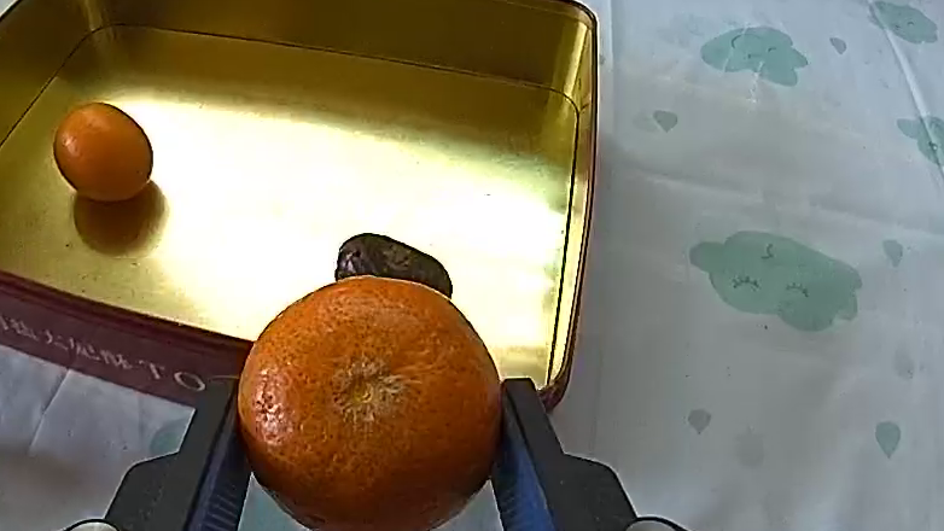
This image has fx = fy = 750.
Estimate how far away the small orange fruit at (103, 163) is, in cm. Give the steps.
Real size ≈ 3.8 cm
Edge pixels: (103, 101), (103, 203)
Size in pixels = 203 - 101 = 102 px
Distance from the camera = focal length * real size / size in pixels = 750 * 3.8 / 102 = 27.9 cm
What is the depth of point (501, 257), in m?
0.259
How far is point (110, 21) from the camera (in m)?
0.346
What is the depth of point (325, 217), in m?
0.272
